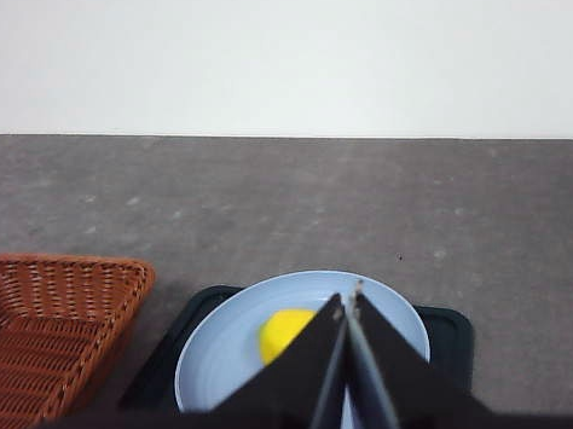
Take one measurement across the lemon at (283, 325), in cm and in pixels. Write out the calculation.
Physical span ~ 4.4 cm
Endpoints: (259, 350), (300, 309)
Apparent span = sqrt((300 - 259)**2 + (350 - 309)**2) = 58 px
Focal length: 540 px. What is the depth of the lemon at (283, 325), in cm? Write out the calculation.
Depth = focal length * physical span / apparent span = 540 * 4.4 / 58 = 41.0 cm
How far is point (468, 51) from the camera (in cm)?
74.2
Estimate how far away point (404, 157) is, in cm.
76.7
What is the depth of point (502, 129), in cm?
78.9
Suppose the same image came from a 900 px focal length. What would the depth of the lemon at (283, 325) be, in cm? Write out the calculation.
Depth = focal length * physical span / apparent span = 900 * 4.4 / 58 = 68.3 cm
